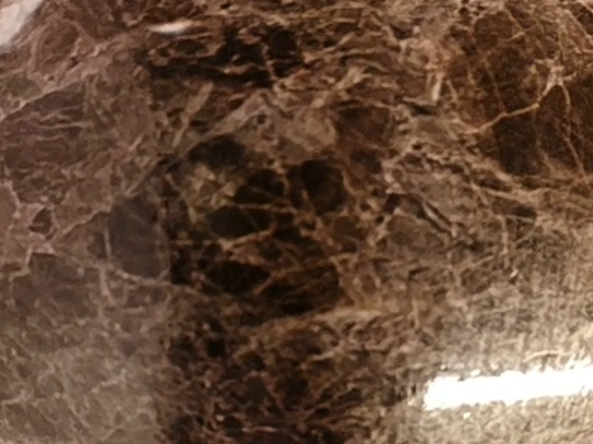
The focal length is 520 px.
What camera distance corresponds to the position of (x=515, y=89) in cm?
7.4

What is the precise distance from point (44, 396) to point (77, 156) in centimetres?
4.9

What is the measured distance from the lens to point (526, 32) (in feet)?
0.235

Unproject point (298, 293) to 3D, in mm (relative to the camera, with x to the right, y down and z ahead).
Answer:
(0, 11, 83)

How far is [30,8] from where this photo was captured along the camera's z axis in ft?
0.233

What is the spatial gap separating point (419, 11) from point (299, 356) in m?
0.059

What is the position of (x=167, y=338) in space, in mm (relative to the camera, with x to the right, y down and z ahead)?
(-22, 20, 85)

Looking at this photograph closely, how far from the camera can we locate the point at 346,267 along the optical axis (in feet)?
0.268

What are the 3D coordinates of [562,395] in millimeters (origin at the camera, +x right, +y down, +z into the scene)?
(52, 33, 88)

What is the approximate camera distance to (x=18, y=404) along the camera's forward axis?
90mm

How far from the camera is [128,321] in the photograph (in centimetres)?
8.5

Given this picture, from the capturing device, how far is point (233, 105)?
7.5 cm

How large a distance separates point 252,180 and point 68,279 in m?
0.037

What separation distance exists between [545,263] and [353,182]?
0.036 meters

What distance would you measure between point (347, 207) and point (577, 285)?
0.145 ft

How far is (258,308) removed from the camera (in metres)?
0.084

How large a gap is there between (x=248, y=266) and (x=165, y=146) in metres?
0.023

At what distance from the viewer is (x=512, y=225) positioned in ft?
0.261
